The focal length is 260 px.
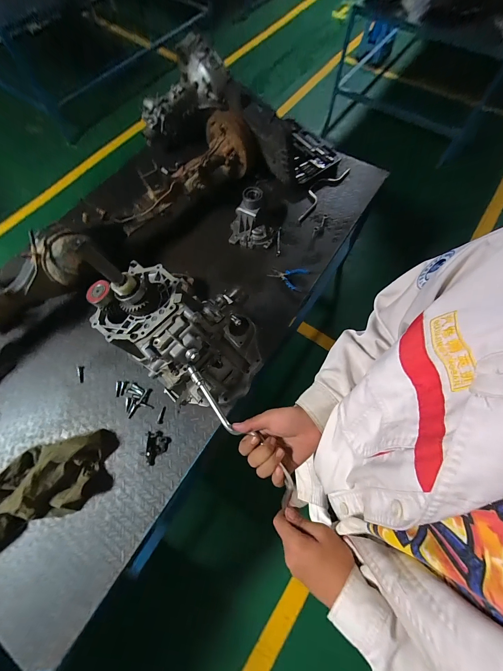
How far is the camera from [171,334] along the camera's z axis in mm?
509

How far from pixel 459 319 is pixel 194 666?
1759 mm

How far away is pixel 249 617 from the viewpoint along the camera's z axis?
127.0cm

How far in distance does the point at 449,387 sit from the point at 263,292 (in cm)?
89.2

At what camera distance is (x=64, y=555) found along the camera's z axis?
2.252ft

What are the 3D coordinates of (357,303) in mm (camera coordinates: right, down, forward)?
(739, -222, 1825)

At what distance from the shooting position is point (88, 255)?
0.414 metres

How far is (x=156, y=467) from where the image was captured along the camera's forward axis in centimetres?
77.5

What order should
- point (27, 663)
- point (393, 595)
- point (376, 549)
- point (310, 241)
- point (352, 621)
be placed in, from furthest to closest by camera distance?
point (310, 241) → point (27, 663) → point (352, 621) → point (376, 549) → point (393, 595)

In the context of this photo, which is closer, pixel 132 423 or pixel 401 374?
pixel 401 374

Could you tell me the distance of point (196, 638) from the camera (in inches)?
46.39

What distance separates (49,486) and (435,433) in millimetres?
894

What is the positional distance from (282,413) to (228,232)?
1017mm

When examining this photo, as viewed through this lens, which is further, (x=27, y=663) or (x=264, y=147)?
(x=264, y=147)

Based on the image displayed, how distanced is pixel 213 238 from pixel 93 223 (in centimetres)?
51.7

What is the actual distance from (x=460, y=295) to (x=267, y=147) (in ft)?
3.382

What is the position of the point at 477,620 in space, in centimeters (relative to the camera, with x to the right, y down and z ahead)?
(15.2, 19.2, 17.7)

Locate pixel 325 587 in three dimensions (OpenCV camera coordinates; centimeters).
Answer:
(10.0, 34.0, 35.4)

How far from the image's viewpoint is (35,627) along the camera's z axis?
2.078ft

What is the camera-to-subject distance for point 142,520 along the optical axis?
0.721 meters

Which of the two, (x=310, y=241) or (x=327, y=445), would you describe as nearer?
(x=327, y=445)

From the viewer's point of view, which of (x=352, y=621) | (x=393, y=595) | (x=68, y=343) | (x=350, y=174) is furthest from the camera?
(x=350, y=174)

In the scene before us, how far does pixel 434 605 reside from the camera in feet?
0.678
